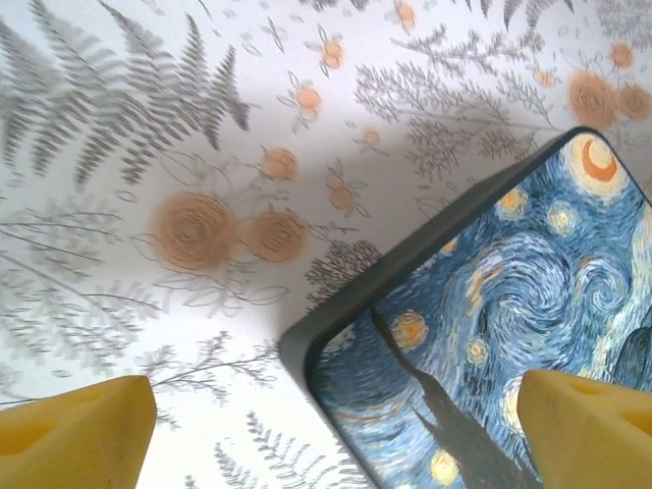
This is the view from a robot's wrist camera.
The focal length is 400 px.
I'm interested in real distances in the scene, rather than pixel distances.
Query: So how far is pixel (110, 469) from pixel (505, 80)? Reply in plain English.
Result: About 29.6 cm.
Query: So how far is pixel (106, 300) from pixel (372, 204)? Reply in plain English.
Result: I get 14.3 cm.
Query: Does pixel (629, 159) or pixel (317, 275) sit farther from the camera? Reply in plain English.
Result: Pixel (629, 159) is the more distant one.
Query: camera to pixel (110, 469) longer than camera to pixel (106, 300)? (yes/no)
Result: No
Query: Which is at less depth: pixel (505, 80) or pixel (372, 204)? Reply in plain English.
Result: Pixel (372, 204) is closer to the camera.
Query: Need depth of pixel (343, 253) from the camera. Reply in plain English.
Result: Maybe 21.7 cm.
